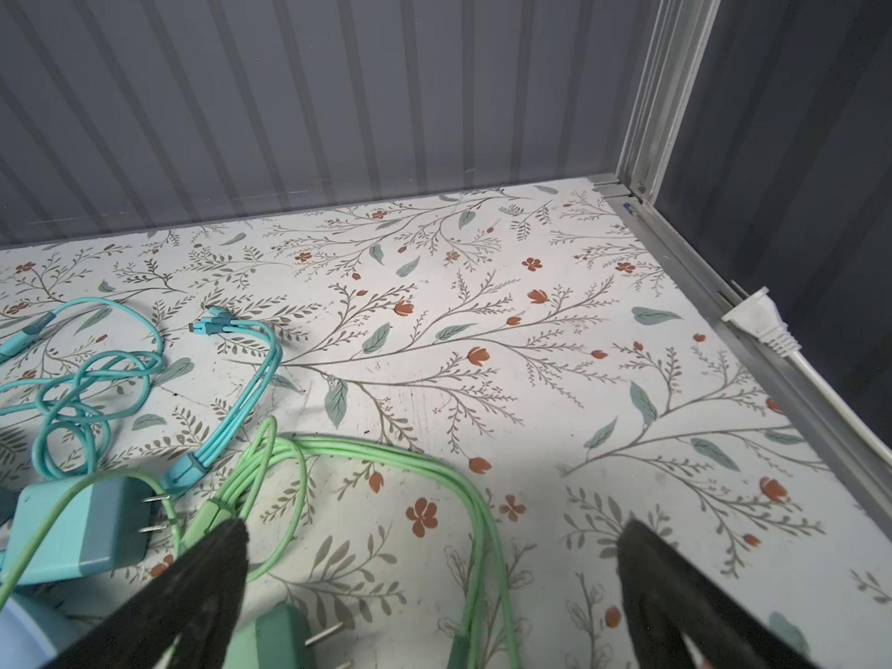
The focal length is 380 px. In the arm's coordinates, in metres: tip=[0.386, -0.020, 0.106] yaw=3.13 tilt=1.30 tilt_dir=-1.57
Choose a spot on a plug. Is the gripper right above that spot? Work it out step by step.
Plug: at (100, 533)
Where the gripper would land: (443, 633)
Offset right in the picture ~ -0.156 m
Offset up in the picture ~ 0.034 m
Picture right, in the arm's axes = (cos(yaw), sin(yaw)) = (cos(3.13), sin(3.13)) = (-1.000, 0.012)
Picture up, in the arm's axes = (-sin(yaw), cos(yaw)) = (-0.012, -1.000)
Move = offset right * picture right + offset up * picture up = -0.156 * (-1.000, 0.012) + 0.034 * (-0.012, -1.000) = (0.156, -0.036) m
New position = tip + move = (0.386, -0.020) + (0.156, -0.036) = (0.542, -0.056) m
Length of the move = sqrt(0.156**2 + (-0.036)**2) = 0.160 m
Lined up (within 0.02 m)? 0.160 >= 0.02, so no
